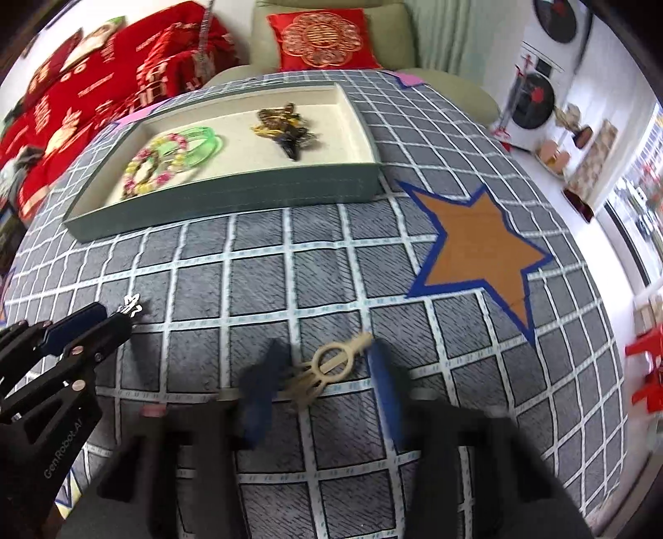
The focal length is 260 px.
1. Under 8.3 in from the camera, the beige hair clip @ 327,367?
Yes
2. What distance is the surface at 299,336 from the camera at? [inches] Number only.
5.2
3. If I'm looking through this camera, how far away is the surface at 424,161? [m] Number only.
0.216
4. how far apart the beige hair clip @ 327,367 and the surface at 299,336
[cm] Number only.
2.3
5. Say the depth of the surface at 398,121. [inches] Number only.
10.3
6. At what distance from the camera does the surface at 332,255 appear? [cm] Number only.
15.7
